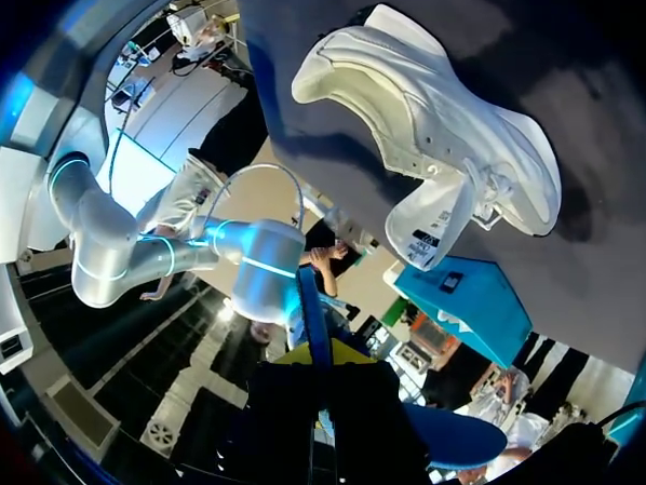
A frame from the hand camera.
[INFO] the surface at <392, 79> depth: 0.12 metres
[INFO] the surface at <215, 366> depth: 4.60 metres
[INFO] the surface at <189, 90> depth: 1.77 metres
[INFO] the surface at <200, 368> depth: 4.21 metres
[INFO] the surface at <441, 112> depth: 0.12 metres
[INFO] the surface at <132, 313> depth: 3.73 metres
